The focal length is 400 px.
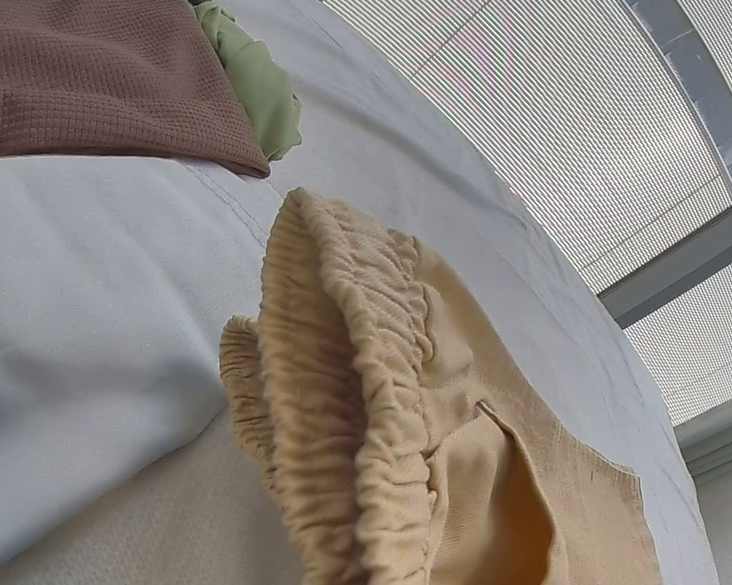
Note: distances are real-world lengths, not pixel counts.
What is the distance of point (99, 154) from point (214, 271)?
56mm

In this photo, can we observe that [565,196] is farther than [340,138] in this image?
Yes

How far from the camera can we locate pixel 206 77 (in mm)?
173

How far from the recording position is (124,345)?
0.098m

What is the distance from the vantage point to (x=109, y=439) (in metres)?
0.090

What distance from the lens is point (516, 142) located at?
1.137m

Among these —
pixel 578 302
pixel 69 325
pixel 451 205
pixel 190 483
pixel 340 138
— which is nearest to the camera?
pixel 69 325

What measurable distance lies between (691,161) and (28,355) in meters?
1.508

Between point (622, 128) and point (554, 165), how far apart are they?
23.3cm

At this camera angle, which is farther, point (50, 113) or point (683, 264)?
point (683, 264)

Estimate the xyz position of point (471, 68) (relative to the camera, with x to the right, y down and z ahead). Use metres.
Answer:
(0.283, -0.628, 1.049)

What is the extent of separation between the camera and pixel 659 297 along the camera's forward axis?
1196mm

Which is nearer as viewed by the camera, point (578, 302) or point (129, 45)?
point (129, 45)

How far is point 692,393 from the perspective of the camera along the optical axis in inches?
52.85

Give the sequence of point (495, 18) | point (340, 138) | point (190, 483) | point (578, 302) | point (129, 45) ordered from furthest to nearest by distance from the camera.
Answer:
1. point (495, 18)
2. point (578, 302)
3. point (340, 138)
4. point (129, 45)
5. point (190, 483)

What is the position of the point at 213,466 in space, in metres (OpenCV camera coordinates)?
(-0.050, 0.055, 0.117)

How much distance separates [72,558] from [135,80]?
0.164 m

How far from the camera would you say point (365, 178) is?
344 millimetres

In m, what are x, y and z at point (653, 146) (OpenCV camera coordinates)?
(0.854, -0.479, 1.054)

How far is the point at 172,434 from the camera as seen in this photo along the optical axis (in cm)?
10.7

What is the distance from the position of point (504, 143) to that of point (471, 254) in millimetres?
883

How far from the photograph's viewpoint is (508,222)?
26.37 inches

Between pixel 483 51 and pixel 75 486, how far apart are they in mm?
1242
